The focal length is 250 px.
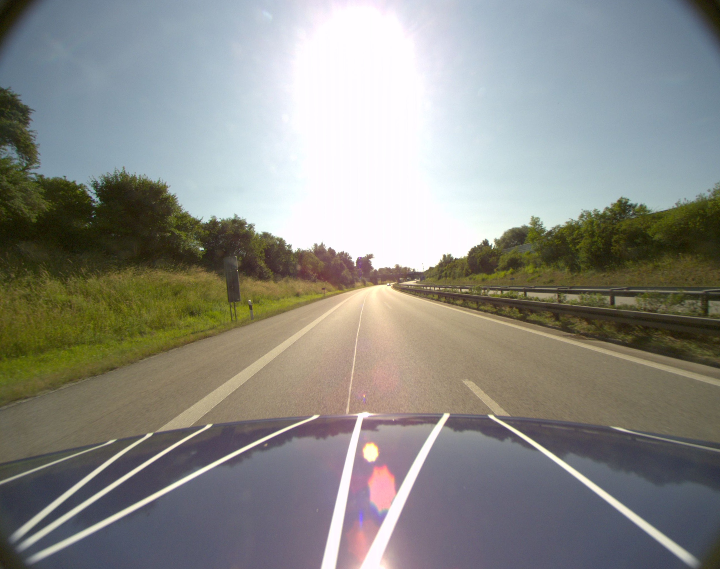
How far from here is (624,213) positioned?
26643 millimetres

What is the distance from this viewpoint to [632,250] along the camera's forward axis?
23718 mm

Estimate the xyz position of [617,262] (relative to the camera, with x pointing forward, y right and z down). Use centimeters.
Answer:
(2504, 2533, -248)

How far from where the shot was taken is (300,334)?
8.97 metres

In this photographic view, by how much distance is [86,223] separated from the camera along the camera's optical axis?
13.0 metres

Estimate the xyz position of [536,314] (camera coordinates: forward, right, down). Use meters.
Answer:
(8.70, 6.02, 0.91)

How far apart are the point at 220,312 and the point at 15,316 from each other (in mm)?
8358

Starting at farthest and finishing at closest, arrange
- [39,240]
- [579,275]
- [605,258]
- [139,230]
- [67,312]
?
[579,275] → [605,258] → [139,230] → [39,240] → [67,312]

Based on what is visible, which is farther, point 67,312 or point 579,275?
point 579,275

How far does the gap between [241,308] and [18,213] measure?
34.1ft

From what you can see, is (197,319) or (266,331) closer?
(266,331)

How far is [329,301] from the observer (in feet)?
81.0

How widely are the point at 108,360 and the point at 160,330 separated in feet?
13.9

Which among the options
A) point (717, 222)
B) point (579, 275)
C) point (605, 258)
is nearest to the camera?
point (717, 222)

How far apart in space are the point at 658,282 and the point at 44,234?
126 ft

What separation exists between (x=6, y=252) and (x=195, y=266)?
10.7m

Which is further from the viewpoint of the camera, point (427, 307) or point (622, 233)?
point (622, 233)

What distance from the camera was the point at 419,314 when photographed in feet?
44.4

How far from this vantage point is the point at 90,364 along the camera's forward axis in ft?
19.6

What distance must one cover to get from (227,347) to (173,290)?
32.1 ft

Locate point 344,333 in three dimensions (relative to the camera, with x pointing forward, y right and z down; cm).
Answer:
(862, -58, 157)

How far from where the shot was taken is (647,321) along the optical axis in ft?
18.6

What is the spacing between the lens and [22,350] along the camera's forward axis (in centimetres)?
654
